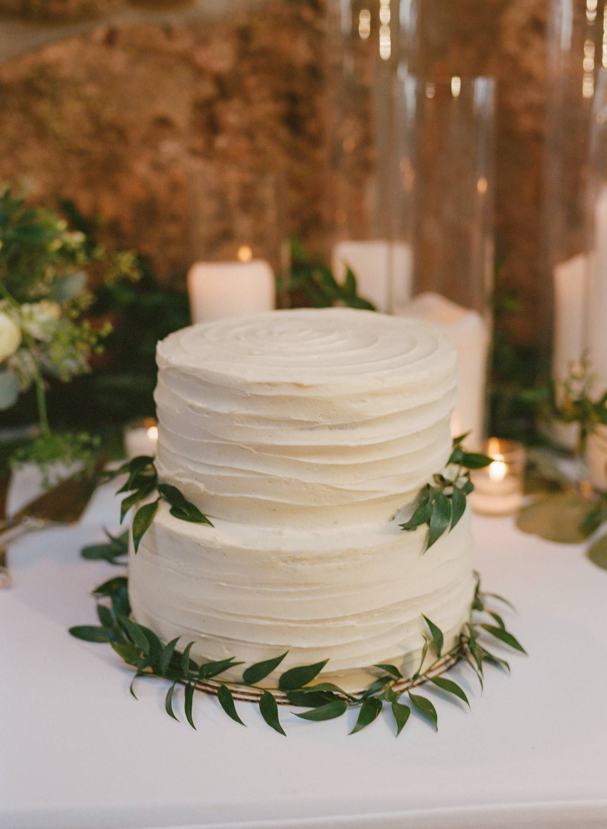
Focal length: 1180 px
Tell me how far it is between point (301, 480) and the white pillar candle at (568, 331).
[a] 642 millimeters
[b] 440 millimeters
=> b
From where the camera is, is the glass votive holder at (499, 479) the more distant one compared to the white buttercream cake at (305, 491)?
[a] No
[b] Yes
=> b
Estimate how far from the lens the glass cylinder vase at (447, 222) is.
[a] 4869 millimeters
[b] 488 millimeters
[c] 1051 millimeters
[d] 2262 millimeters
=> c
Let me know the depth of the greenery garland around cake at (298, 678).
[a] 751 millimeters
[b] 403 millimeters
=> a
How much distance separates the camera from the white pillar candle at (568, 331)?
[a] 2312 millimeters
[b] 1084 millimeters
=> b
Point (301, 480) or point (154, 233), which one's closer?
[a] point (154, 233)
[b] point (301, 480)
=> b
Point (128, 49) — depth?
[a] 1161 millimeters
[b] 1675 millimeters
=> a
